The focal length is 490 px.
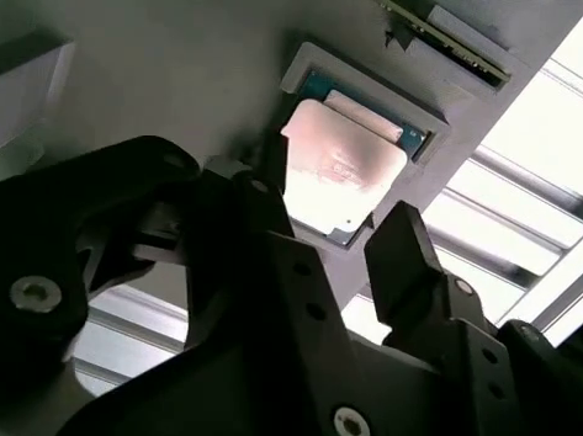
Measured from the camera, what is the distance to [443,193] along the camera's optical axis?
0.650 ft

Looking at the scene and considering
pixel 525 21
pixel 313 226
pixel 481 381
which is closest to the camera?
pixel 481 381

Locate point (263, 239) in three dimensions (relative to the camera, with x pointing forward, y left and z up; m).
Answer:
(0.095, 0.005, -0.004)

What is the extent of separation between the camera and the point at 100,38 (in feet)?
0.546

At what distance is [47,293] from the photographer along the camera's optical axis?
7.1 cm

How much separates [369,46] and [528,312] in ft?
0.488

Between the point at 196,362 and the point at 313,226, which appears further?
the point at 313,226

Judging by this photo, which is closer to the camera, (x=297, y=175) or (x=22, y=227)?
(x=22, y=227)

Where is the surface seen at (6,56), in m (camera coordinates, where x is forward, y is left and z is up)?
(0.144, 0.084, 0.048)

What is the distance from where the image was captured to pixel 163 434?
61 mm

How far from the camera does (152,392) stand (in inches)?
2.59

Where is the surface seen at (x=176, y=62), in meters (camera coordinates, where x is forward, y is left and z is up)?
(0.169, 0.039, 0.054)

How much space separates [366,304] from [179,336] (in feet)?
0.315

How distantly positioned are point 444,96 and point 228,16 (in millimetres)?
78

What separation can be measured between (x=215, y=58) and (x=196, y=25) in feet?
0.040

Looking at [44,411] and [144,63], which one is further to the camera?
[144,63]

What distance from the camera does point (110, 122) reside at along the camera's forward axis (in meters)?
0.182

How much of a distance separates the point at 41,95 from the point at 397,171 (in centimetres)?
12.5

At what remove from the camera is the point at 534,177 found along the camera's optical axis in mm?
192

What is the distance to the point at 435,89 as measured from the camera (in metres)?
0.168

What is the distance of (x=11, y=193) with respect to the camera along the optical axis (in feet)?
0.278

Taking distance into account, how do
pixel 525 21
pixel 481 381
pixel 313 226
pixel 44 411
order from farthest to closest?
pixel 313 226
pixel 525 21
pixel 481 381
pixel 44 411

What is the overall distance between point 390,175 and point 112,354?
177 mm
